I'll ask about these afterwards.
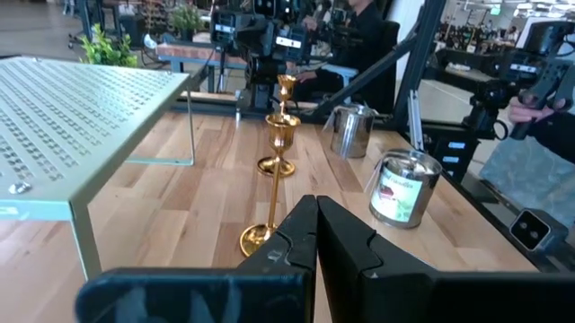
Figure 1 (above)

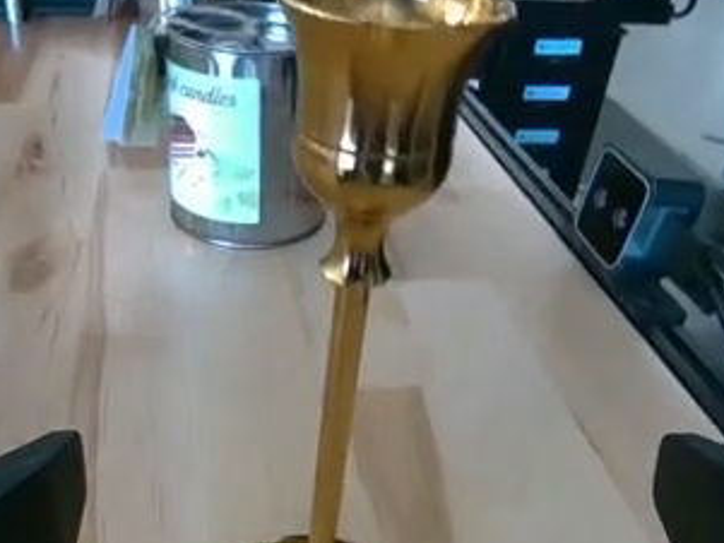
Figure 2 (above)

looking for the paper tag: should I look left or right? left
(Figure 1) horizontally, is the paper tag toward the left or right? right
